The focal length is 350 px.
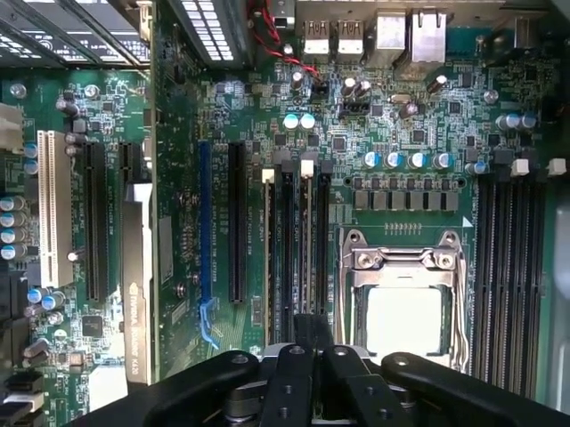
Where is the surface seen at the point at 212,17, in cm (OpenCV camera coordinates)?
(-2.9, -8.1, 14.0)

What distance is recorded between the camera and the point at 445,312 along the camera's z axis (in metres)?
0.202

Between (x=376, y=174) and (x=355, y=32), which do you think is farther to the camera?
(x=376, y=174)

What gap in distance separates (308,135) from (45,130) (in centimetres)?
15.1

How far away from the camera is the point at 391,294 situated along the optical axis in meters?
0.199

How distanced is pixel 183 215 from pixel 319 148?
0.284 ft

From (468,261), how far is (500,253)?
18mm

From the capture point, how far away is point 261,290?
206 mm

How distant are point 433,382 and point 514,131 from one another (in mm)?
172

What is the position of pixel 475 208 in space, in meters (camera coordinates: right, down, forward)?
(0.111, -0.005, 0.203)

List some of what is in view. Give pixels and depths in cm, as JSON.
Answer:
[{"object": "CPU socket", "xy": [405, 307], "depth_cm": 19.9}]

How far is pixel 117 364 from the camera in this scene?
207 millimetres

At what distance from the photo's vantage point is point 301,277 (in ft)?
0.662

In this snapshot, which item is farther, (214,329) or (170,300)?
(214,329)

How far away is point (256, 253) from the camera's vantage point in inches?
8.04

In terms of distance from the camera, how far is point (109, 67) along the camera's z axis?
197mm

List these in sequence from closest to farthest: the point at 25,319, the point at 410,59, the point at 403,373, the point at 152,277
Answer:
the point at 403,373
the point at 152,277
the point at 410,59
the point at 25,319

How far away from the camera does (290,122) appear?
0.192 meters
